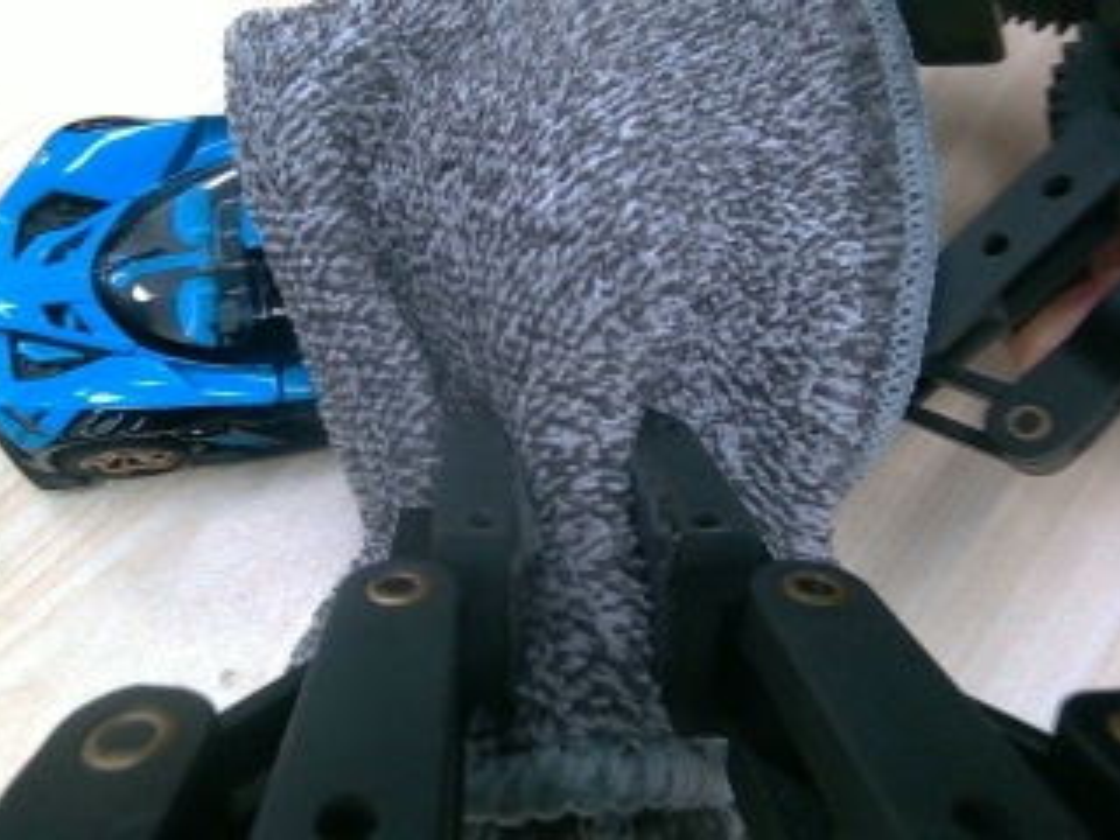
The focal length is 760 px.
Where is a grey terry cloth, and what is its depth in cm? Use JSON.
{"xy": [589, 197], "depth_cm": 10.8}
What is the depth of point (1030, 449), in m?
0.10
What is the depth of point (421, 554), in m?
0.08
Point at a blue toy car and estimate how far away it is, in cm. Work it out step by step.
Pixel: (117, 323)
Edge pixels: (53, 134), (167, 472)
Size in the image = sqrt((167 - 53)**2 + (472 - 134)**2) = 357 px
Physical size ~ 6.9 cm
Distance from the camera = focal length * physical size / size in the image = 760 * 6.9 / 357 = 14.7 cm
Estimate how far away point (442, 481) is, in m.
0.09
